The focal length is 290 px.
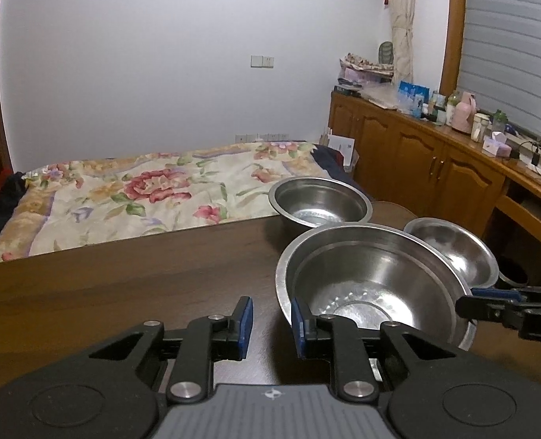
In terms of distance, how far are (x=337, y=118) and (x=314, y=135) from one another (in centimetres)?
26.5

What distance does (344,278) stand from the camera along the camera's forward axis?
0.29 meters

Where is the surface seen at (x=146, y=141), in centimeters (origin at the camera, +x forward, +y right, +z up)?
(191.7, -88.4, 57.0)

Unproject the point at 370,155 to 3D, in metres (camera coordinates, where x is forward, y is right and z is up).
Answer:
(1.866, 0.669, 0.441)

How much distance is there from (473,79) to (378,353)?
6.709ft

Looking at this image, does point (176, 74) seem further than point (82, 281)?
Yes

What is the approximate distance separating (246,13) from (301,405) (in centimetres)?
219.9

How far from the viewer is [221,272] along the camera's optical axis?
1.000 ft

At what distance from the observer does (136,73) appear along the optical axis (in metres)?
1.64

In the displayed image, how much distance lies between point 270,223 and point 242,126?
73.95 inches

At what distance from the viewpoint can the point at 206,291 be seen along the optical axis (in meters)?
0.28

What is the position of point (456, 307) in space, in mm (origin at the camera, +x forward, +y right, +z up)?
(196, 153, -70)

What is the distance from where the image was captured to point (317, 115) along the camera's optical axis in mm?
2251

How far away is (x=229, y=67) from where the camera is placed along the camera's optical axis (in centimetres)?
185.1

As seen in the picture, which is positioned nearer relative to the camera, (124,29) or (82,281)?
(82,281)

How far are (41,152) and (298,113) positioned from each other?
79.78 inches

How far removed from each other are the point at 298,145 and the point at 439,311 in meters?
1.31

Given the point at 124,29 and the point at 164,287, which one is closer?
the point at 164,287

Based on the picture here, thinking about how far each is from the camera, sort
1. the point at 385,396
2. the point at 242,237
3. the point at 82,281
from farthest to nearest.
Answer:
the point at 242,237 > the point at 82,281 > the point at 385,396

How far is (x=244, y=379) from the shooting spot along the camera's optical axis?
0.20 metres

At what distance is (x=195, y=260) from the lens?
319mm

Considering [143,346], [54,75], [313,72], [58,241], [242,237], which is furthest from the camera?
[313,72]

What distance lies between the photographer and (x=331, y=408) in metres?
0.05
